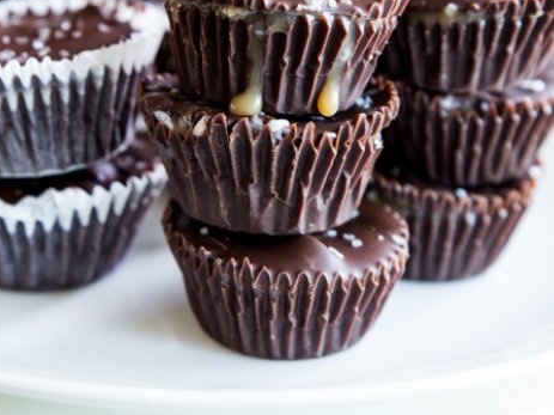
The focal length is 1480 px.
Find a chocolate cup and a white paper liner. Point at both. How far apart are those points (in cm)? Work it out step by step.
Chocolate cup: pixel (267, 162), depth ≈ 25.1 cm
White paper liner: pixel (37, 226), depth ≈ 28.7 cm
Difference across the image ≈ 4.6 cm
Depth difference = 28.7 − 25.1 = 3.6 cm
Distance = √(difference across the image² + depth difference²) = √(4.6² + 3.6²) = 5.8 cm
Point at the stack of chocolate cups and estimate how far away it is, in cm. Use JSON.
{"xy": [277, 145], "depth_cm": 24.8}
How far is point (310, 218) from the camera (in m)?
0.260
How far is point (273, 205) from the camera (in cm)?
25.7
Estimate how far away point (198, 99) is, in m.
0.260
